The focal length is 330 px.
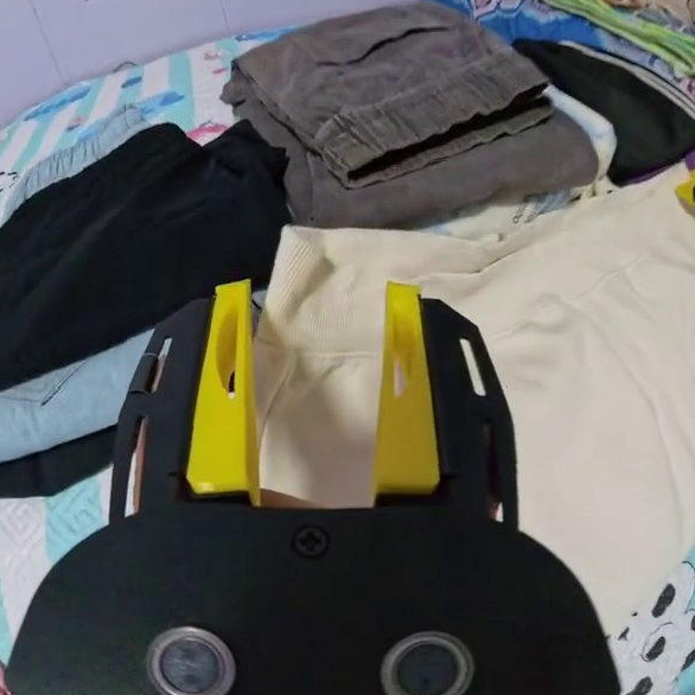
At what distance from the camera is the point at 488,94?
0.249 metres

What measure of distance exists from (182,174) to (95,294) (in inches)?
6.18

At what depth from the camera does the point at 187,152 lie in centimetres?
30.9

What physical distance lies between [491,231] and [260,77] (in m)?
0.357

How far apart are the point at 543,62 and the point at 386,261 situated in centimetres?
58.0

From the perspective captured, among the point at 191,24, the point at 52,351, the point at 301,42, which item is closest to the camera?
the point at 52,351

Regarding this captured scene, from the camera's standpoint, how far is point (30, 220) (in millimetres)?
299

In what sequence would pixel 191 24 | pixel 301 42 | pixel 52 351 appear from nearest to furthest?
pixel 52 351, pixel 301 42, pixel 191 24

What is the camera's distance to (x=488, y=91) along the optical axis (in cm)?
24.9

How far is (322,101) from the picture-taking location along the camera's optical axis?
0.943 feet

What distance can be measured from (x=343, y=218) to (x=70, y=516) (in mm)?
368

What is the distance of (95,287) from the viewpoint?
247 millimetres

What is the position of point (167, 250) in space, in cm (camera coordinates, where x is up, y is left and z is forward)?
(8.0, 15.7, 25.6)

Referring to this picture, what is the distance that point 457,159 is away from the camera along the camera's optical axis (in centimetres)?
25.5

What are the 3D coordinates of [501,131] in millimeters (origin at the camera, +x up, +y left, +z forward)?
(204, -158, 264)

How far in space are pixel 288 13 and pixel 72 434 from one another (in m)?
1.324

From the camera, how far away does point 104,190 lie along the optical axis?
298 millimetres

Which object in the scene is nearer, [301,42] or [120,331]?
[120,331]

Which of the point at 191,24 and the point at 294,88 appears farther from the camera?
the point at 191,24

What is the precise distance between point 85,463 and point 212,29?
1.286 metres

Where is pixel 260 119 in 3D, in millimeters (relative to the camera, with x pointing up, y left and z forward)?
(258, 98, 313)

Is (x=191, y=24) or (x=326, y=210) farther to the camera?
(x=191, y=24)

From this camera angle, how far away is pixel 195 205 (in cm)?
27.5
